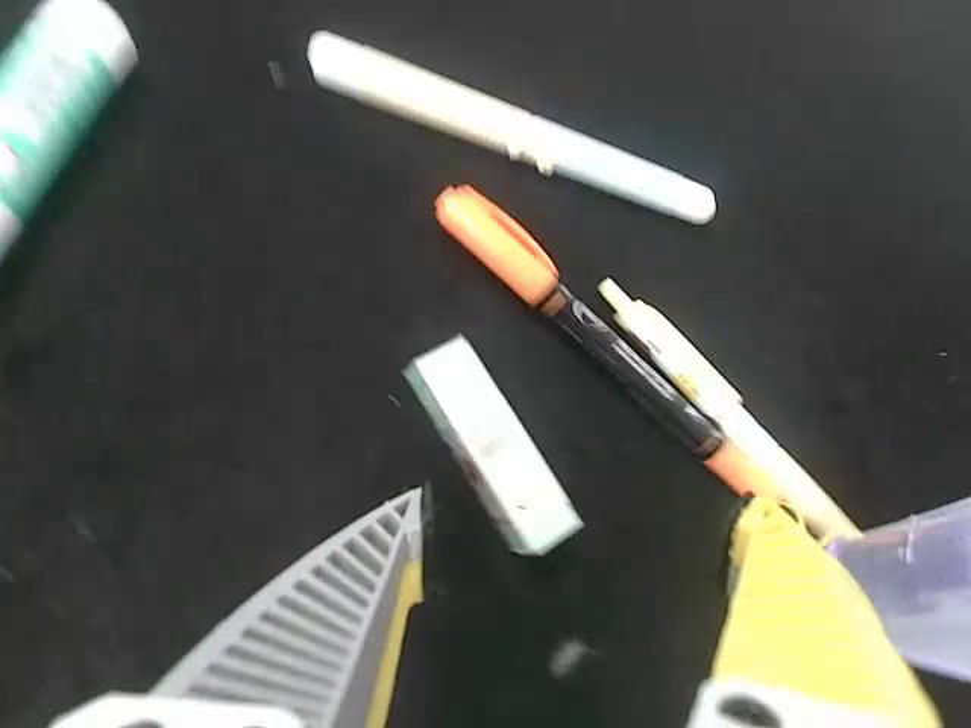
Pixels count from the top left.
If a printer prints this photo starting from its bottom edge, which of the orange-capped pen at [583, 322] or the eraser gets printed first?
(A) the eraser
(B) the orange-capped pen
Answer:
A
To drag a selection box from the center of the white pen at [507, 123] to the center of the orange-capped pen at [583, 322] in top-origin pixel coordinates, would the y displacement be negative or positive?
(A) negative
(B) positive
Answer:
B
If the column index for the cream pen at [701, 398] were accidentally copied from the eraser, would it be too small or too large, with columns numbered left to right?
(A) too small
(B) too large
Answer:
A
Reading this photo right to left, which comes first, the cream pen at [701, 398] or the white pen at [507, 123]?
(A) the white pen
(B) the cream pen
Answer:
B
